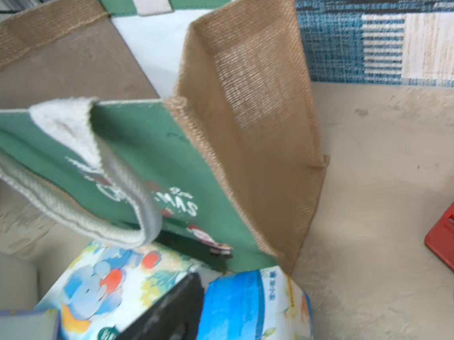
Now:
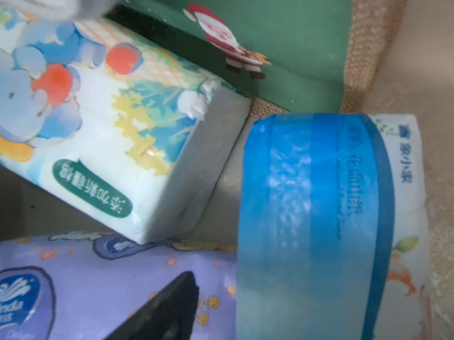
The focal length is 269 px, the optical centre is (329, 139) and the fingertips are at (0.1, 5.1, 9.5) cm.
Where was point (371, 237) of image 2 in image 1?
[253, 331]
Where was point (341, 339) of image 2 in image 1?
out of view
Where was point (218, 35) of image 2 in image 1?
[203, 237]
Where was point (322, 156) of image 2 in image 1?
[236, 293]
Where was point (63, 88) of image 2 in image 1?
[116, 281]
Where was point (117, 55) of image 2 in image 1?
[148, 258]
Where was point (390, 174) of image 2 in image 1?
[264, 296]
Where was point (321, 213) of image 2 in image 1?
[233, 324]
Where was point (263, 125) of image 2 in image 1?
[212, 284]
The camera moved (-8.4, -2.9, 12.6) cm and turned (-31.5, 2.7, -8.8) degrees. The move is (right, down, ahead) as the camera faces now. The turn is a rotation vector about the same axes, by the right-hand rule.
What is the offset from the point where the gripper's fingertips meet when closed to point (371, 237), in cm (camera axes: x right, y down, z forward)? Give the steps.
Same point in image 1: (253, 331)
Lens distortion: small
Without the rotation = (253, 331) rotated by (31.5, -2.7, 8.8) degrees = (240, 148)
Disparity in x = 240 - 371 = -131 px
Pixels from centre = 240 - 329 = -89 px
Depth = (focal length · move right - pixels from centre · move ahead) / disparity = (269 · (-8.4) - (-89) · 12.6) / (-131) = (-2259.6 - (-1121.4)) / (-131) = -1138.2 / (-131) = 8.7 cm
Right of the camera ≈ 1.3 cm
Down from the camera ≈ 2.9 cm
From the fingertips = (right, down, depth) - fingertips = (1.3, 2.9, 8.7) - (0.1, 5.1, 9.5) = (1.2, -2.2, -0.8) cm
Is that point where the fingertips would close? no
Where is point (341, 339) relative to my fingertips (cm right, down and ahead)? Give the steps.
Same point in image 1: out of view, so can't triangulate
Depth by eye ≈ 8.1 cm
Right of the camera ≈ 0.4 cm
Down from the camera ≈ 5.6 cm
From the fingertips = (right, down, depth) - fingertips = (0.4, 5.6, 8.1) - (0.1, 5.1, 9.5) = (0.3, 0.5, -1.4) cm
Is that point where the fingertips would close? yes
